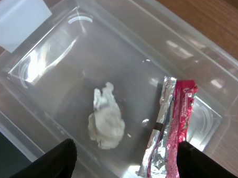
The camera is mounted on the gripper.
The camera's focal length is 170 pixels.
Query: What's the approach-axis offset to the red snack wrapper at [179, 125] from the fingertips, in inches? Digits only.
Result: 3.7
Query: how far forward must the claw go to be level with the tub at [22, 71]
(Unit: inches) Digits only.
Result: 6.7
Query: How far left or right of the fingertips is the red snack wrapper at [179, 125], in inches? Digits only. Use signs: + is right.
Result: +2.5
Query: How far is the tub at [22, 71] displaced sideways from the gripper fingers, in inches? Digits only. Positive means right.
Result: -6.3
